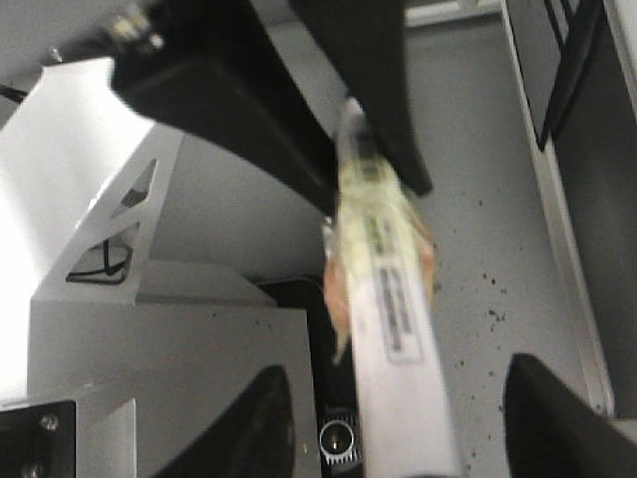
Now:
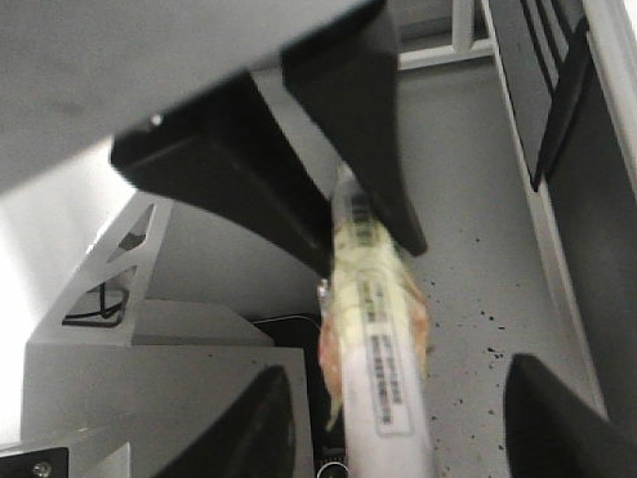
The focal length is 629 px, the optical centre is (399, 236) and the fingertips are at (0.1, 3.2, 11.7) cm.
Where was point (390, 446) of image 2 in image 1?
[401, 372]
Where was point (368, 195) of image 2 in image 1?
[373, 130]
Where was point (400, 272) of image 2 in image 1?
[406, 209]
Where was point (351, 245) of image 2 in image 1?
[357, 181]
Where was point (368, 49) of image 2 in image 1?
out of view
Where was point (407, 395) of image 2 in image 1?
[417, 326]
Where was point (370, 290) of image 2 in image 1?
[377, 225]
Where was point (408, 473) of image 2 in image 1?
[419, 399]
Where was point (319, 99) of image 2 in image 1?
[324, 20]
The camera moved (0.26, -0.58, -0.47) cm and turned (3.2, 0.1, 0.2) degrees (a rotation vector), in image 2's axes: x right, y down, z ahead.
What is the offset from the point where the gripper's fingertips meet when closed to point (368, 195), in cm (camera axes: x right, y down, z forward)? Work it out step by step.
Same point in image 1: (373, 130)
Lens distortion: small
With the camera's turn undone = (373, 130) rotated by (-3.2, -0.1, -0.2) degrees = (372, 166)
Shift in y = 166 - 195 = -29 px
Pixels from centre = 166 - 236 = -70 px
Depth = (focal length × move down - pixels from centre × move ahead) / shift = (629 × (-0.58) - (-70) × (-0.47)) / (-29) = (-364.82 - 32.9) / (-29) = -397.72 / (-29) = 13.7 cm
Right of the camera = (x - centre x) × depth / focal length = (368 - 399) × 13.7 / 629 = -0.7 cm
Down from the camera = (y - centre y) × depth / focal length = (195 - 236) × 13.7 / 629 = -0.9 cm
From the fingertips = (right, down, depth) - fingertips = (-0.7, -0.9, 13.7) - (0.1, 3.2, 11.7) = (-0.8, -4.1, 2.0) cm
Between the fingers? no
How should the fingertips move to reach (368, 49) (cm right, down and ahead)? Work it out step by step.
Same point in image 1: out of view, so can't triangulate
Depth ≈ 11.1 cm
Right of the camera = (x - centre x) × depth / focal length = (368 - 399) × 11.1 / 629 = -0.5 cm
Down from the camera = (y - centre y) × depth / focal length = (49 - 236) × 11.1 / 629 = -3.3 cm
From the fingertips = (right, down, depth) - fingertips = (-0.5, -3.3, 11.1) - (0.1, 3.2, 11.7) = (-0.6, -6.5, -0.6) cm
Between the fingers? no
